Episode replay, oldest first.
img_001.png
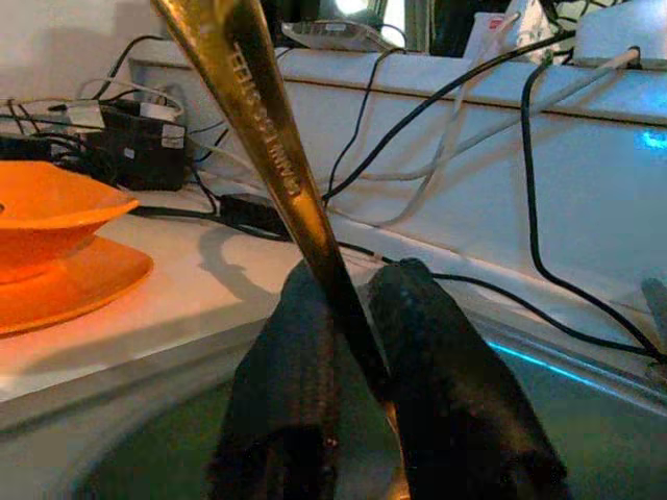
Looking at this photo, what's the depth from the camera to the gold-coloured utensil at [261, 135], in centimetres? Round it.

6

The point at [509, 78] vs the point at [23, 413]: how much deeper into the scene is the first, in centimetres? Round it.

22

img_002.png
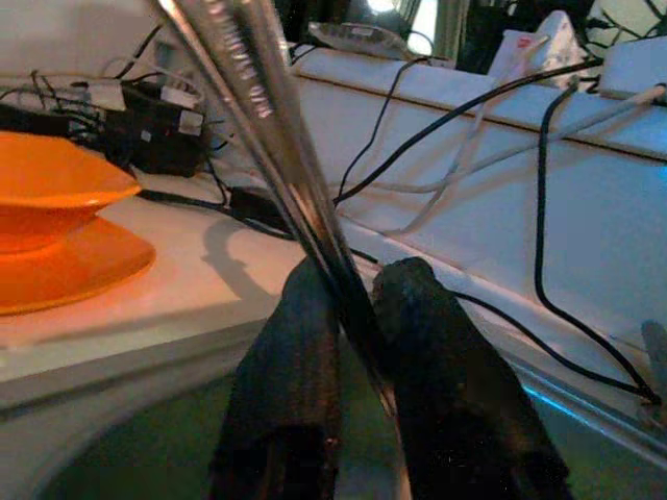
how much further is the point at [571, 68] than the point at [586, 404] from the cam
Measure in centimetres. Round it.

6

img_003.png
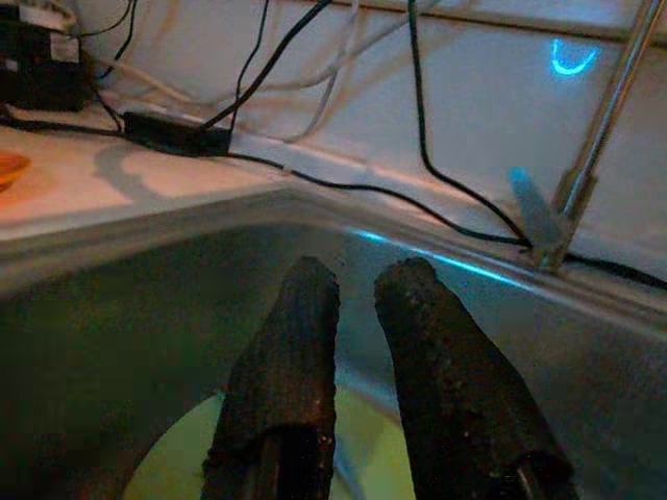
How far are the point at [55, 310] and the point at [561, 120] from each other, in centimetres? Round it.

41

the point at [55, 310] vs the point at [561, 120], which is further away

point at [561, 120]

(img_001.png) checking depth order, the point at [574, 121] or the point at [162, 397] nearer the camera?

point at [162, 397]

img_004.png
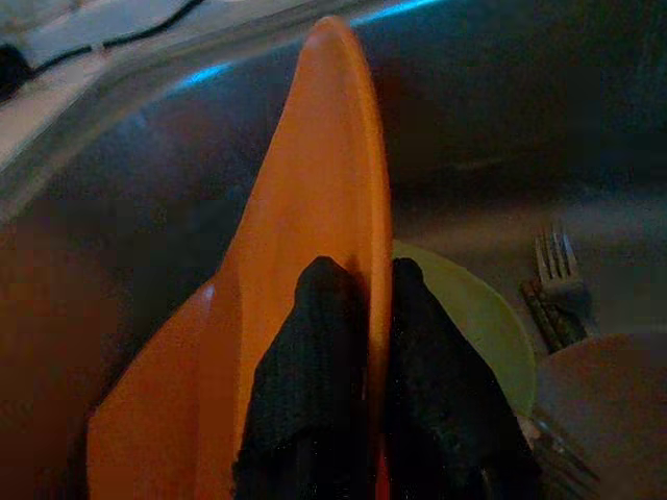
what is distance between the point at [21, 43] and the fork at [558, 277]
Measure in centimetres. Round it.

48

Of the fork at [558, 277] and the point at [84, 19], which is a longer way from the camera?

point at [84, 19]

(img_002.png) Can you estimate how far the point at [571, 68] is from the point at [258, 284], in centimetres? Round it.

36

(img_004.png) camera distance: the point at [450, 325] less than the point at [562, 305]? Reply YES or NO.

YES.

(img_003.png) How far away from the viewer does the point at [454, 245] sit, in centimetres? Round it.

39

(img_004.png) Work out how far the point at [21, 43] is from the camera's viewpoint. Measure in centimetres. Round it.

37

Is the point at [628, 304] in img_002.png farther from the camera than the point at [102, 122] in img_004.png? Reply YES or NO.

YES.

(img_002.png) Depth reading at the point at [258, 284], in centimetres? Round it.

38

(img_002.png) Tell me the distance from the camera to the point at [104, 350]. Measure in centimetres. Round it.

23

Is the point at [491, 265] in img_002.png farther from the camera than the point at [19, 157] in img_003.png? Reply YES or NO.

YES.

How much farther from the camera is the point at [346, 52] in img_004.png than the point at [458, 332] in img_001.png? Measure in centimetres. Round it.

4

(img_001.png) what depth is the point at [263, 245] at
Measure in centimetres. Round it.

48

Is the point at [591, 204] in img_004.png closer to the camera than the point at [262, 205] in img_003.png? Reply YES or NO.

YES.

